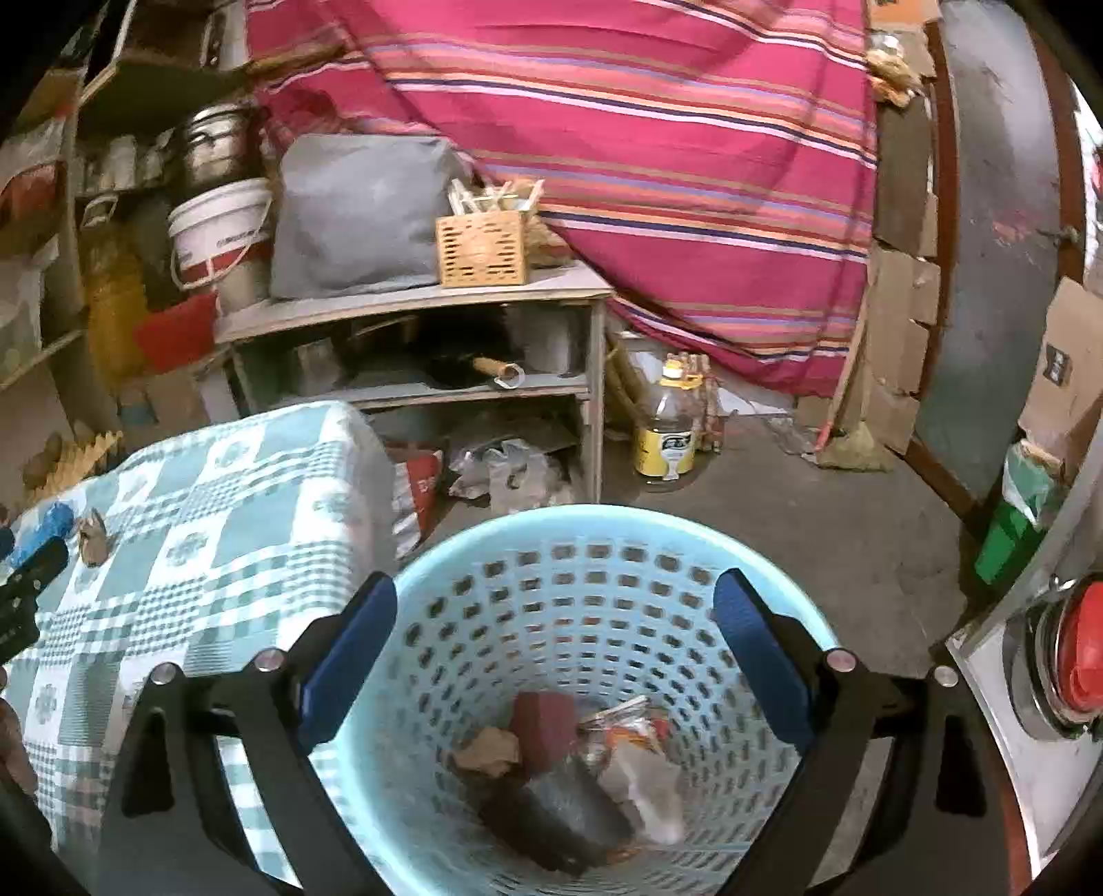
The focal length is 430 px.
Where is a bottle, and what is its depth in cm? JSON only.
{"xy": [668, 431], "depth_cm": 100.8}
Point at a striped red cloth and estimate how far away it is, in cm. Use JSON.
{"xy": [702, 144], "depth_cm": 81.6}
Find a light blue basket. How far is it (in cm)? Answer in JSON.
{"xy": [587, 598], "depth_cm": 29.4}
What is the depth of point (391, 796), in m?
0.135
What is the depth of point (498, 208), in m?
0.645
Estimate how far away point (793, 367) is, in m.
1.199
